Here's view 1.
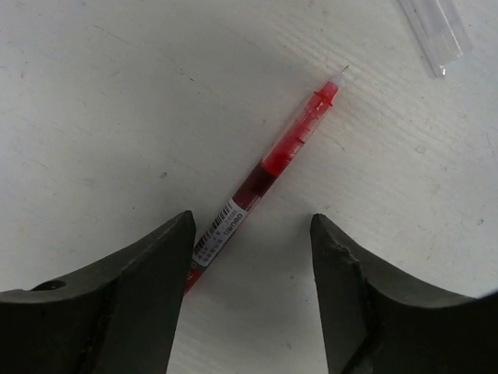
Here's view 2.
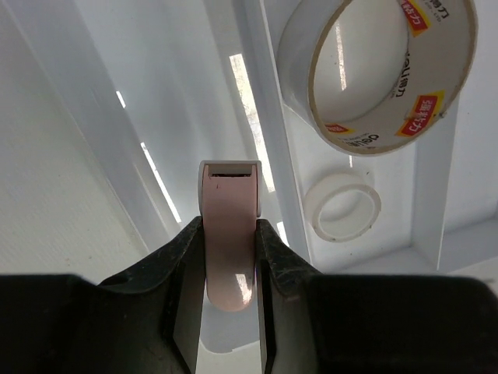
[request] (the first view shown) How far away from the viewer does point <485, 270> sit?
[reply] Around 149 mm
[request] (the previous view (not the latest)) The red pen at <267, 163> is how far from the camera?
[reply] Around 140 mm
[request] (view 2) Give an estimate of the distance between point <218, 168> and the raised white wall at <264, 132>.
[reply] Around 65 mm
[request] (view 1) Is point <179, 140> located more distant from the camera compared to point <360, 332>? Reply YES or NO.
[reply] YES
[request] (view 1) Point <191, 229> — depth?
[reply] Around 141 mm
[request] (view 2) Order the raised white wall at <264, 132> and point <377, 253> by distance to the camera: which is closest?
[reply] The raised white wall at <264, 132>
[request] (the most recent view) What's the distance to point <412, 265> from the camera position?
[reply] Around 258 mm
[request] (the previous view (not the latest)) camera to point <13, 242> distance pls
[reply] Around 159 mm
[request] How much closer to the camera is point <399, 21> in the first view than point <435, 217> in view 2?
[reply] 101 mm
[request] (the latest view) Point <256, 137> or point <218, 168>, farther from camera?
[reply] Point <256, 137>
